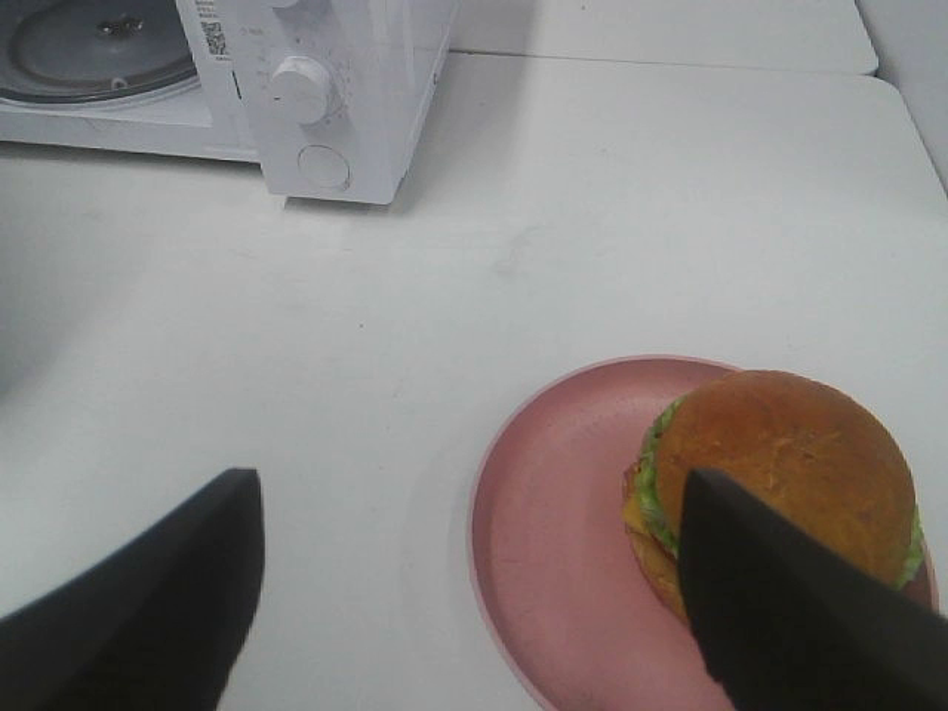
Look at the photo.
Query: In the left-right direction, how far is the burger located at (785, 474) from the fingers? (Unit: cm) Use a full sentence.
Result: In the left-right direction, the burger located at (785, 474) is displaced from the claw by 12.2 cm right.
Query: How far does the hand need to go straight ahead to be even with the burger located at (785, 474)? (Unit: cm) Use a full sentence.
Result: The fingertips would come level with the burger located at (785, 474) after a forward move of 14.3 cm.
